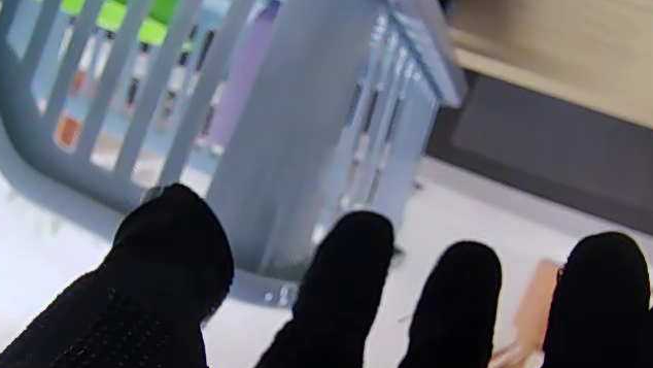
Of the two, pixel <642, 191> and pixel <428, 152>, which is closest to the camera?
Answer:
pixel <642, 191>
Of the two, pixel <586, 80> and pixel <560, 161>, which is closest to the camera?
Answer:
pixel <586, 80>
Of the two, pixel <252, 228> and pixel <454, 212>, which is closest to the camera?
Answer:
pixel <252, 228>
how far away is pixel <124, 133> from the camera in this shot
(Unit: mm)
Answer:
232
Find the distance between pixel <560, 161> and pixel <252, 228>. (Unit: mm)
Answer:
443
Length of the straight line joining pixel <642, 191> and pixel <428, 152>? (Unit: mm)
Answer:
219
